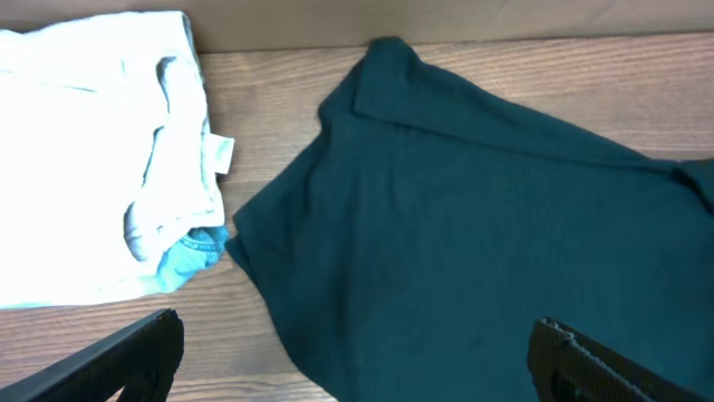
Operator: distance camera pixel (59, 41)
Robot: About 32.1 cm
Operator: Depth of pixel (559, 385) from the viewer?
Robot: About 8.3 cm
Operator: Find the distance between pixel (637, 288) and the camera.
Robot: About 42.5 cm
Operator: Quick check: how far is pixel (64, 290) from pixel (59, 41)?
Robot: About 22.8 cm
Operator: Relative to the camera, is pixel (411, 226) nearer than pixel (50, 174)?
Robot: No
